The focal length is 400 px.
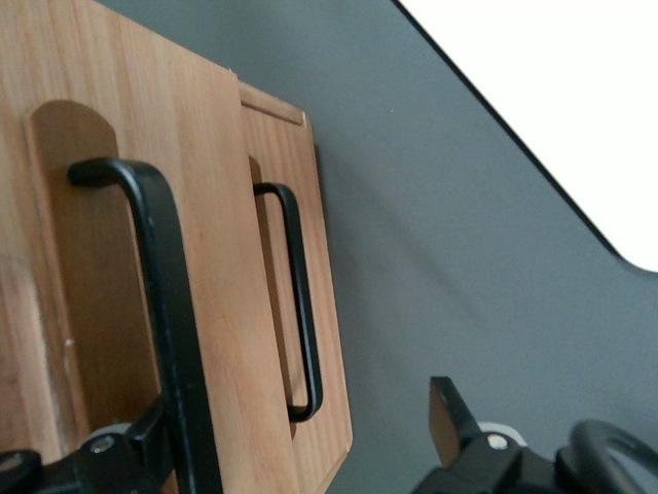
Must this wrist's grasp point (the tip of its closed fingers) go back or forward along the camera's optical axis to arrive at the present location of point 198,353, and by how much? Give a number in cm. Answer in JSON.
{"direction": "back", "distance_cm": 2.8}

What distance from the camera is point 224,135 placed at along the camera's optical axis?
0.701ft

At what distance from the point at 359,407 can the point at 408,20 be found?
36.8 centimetres

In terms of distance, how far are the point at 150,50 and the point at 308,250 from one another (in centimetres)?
20.9

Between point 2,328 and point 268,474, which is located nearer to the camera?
point 2,328

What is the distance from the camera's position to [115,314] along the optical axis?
14.1cm

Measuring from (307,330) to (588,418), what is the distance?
0.25 meters

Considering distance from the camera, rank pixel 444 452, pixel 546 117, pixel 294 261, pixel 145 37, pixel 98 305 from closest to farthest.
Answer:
1. pixel 444 452
2. pixel 98 305
3. pixel 145 37
4. pixel 294 261
5. pixel 546 117

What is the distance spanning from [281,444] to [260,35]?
14.70 inches

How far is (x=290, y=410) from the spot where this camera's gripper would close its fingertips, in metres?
0.14

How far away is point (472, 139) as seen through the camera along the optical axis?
0.33 m

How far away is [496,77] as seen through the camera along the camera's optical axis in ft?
1.04

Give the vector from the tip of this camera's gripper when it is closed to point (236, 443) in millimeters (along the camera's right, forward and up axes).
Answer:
(-38, 37, -42)

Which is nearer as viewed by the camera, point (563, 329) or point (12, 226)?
point (12, 226)

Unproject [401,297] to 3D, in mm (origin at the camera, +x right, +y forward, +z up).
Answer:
(64, 373, -47)

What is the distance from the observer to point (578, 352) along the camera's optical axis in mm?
320

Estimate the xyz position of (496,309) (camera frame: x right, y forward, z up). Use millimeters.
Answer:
(140, 341, -53)

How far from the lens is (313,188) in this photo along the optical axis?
37.7 centimetres

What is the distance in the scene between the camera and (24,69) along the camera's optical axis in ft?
0.41

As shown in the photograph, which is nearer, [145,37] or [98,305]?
[98,305]

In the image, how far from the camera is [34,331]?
121 millimetres

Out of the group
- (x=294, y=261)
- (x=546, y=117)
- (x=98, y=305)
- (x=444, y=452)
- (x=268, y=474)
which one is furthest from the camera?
(x=546, y=117)

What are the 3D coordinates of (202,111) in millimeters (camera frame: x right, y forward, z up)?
(-66, 198, 68)

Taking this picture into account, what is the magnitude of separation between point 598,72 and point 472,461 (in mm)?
318

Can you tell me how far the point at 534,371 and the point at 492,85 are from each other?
0.788 feet

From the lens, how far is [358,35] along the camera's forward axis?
1.184ft

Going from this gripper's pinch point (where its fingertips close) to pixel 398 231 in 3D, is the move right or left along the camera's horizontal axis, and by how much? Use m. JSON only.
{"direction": "right", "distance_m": 0.070}
